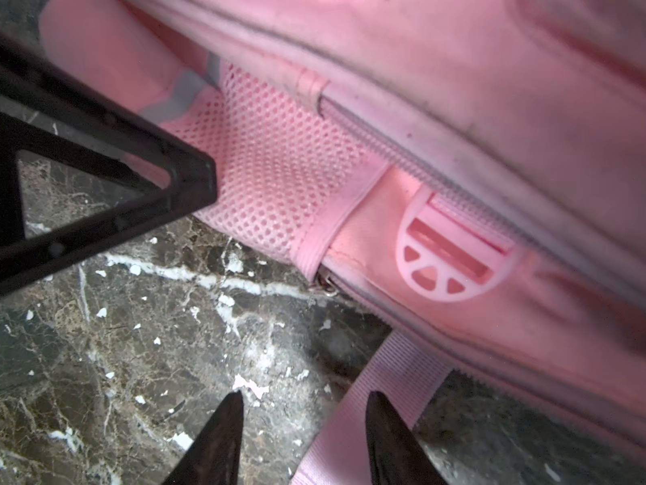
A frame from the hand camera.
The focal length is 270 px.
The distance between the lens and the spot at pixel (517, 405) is 10.7cm.
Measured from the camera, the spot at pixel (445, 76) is 8.0cm away.
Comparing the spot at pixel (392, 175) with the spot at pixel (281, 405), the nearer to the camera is the spot at pixel (392, 175).
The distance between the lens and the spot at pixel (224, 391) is 13.5cm.
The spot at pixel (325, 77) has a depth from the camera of 9.0cm.
